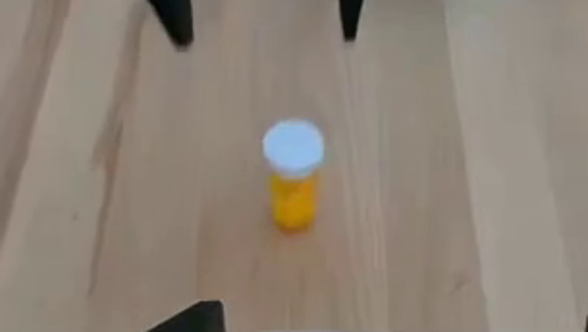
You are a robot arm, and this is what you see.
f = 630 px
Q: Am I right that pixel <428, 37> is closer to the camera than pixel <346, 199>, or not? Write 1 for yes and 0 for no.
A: 0
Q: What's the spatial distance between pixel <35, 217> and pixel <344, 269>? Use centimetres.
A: approx 15.4 centimeters
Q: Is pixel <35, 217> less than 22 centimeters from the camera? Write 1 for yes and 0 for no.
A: 0
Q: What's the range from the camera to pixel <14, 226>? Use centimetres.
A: Looks like 31.3 centimeters.
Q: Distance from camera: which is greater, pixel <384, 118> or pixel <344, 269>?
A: Pixel <384, 118>, by depth.
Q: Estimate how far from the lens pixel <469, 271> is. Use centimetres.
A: Pixel <469, 271> sits about 29.9 centimeters away.
